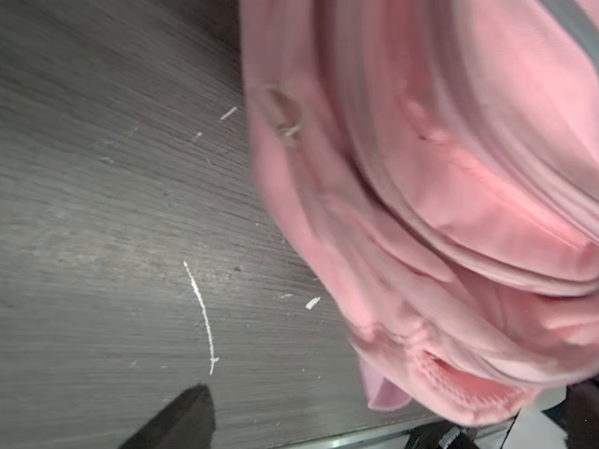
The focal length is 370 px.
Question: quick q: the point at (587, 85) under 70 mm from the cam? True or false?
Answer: False

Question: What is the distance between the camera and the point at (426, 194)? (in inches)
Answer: Roughly 4.9 in

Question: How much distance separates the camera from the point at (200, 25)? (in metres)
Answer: Roughly 0.171 m

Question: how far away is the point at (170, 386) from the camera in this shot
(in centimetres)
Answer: Roughly 24.0 cm

